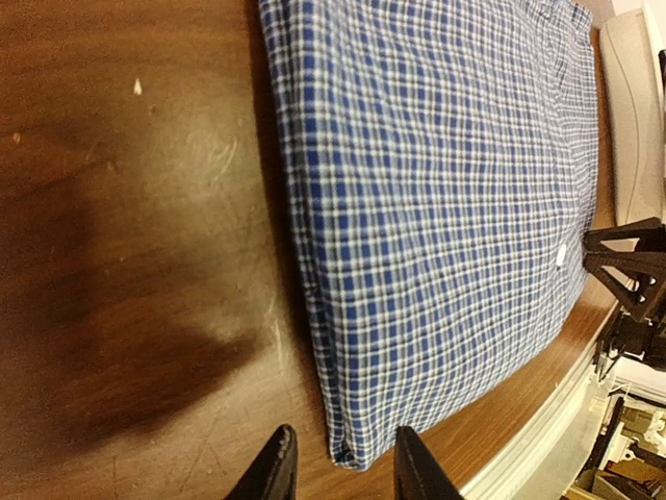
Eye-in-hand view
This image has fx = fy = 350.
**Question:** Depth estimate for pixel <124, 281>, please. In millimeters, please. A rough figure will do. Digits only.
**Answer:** 88

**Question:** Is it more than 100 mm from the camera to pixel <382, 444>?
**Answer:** Yep.

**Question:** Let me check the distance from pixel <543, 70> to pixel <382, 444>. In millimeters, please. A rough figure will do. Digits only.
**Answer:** 221

